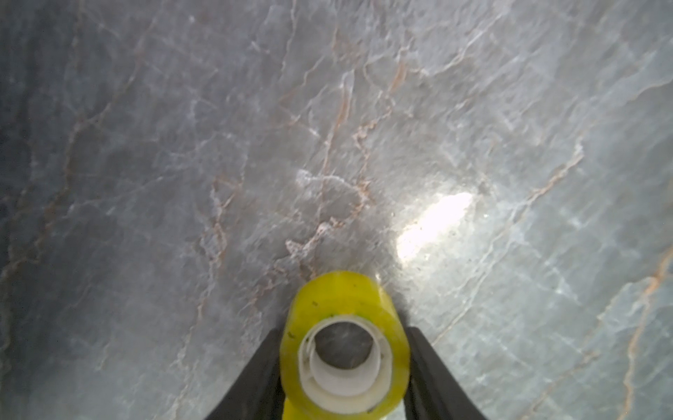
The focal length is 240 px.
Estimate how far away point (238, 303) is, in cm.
9.3
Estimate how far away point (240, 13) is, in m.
0.073
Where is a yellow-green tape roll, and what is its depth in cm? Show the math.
Location: (328, 392)
Edge pixels: (280, 345), (408, 345)
Size in pixels = 408 - 280 = 128 px
Actual size ≈ 4.2 cm
Depth = focal length * actual size / size in pixels = 240 * 4.2 / 128 = 7.9 cm
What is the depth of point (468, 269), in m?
0.094
